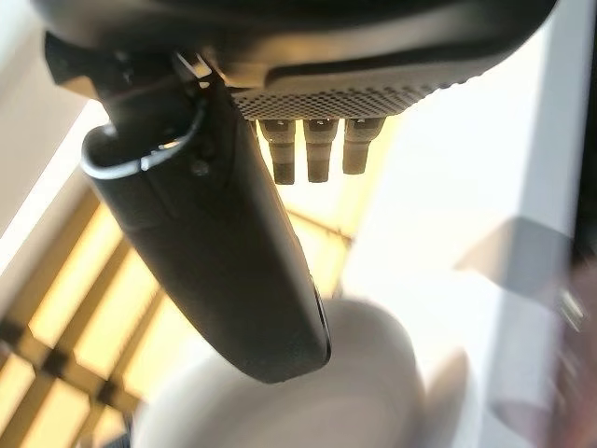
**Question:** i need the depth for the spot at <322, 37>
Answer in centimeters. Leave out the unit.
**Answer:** 4.6

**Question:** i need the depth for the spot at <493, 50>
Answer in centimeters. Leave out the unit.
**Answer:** 5.0

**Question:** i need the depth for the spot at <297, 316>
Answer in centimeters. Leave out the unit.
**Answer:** 8.2

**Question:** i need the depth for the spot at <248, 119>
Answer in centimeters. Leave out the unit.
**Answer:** 8.0

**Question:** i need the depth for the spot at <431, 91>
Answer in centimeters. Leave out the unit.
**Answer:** 6.6

